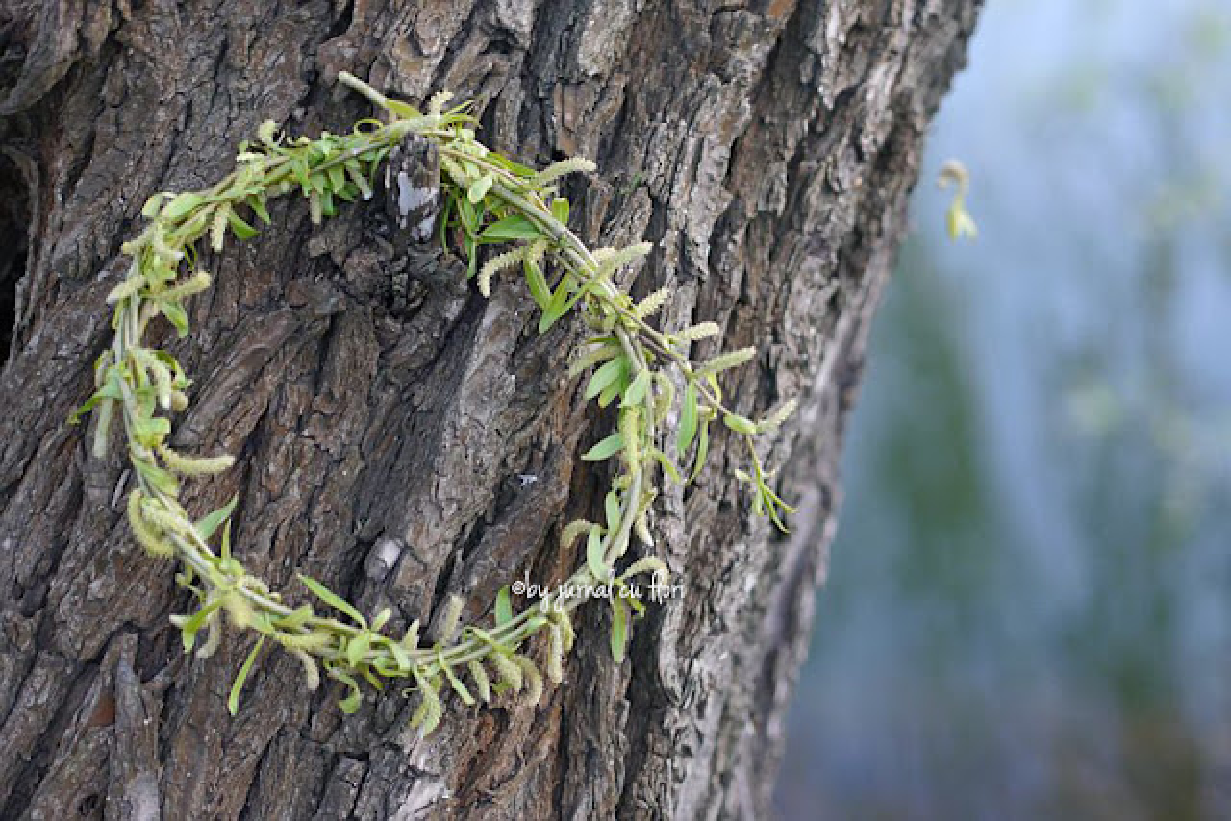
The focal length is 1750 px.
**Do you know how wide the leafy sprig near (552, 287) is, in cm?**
I'd put it at 26.1 cm.

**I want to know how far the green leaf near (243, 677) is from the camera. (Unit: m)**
The green leaf near (243, 677) sits about 0.641 m away.

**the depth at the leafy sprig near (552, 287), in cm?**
69.3 cm, roughly.

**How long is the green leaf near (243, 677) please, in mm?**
Around 30 mm, longest side.

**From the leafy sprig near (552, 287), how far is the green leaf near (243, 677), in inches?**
Best guess: 7.5 in.

